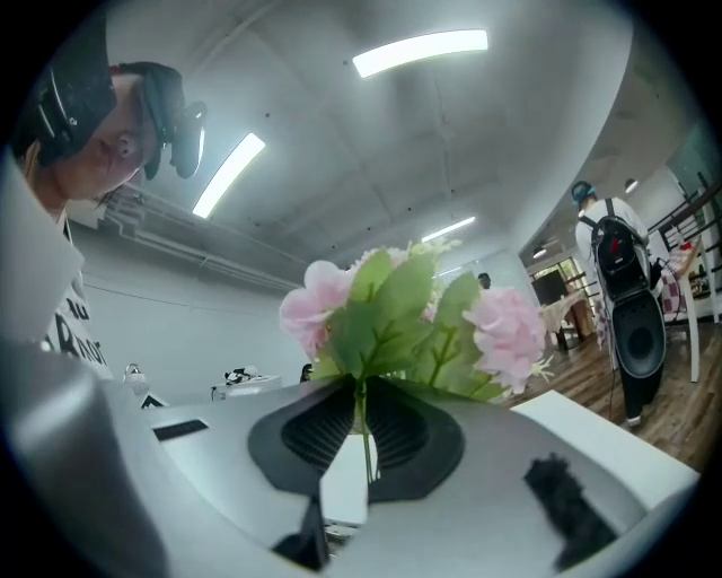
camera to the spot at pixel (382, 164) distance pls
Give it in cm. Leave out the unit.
261.2

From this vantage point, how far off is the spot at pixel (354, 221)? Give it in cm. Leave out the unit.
380.1

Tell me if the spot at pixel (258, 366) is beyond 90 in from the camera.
Yes

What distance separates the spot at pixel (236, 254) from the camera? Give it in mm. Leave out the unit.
3394

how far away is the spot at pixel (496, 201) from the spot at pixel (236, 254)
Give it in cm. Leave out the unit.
691.3

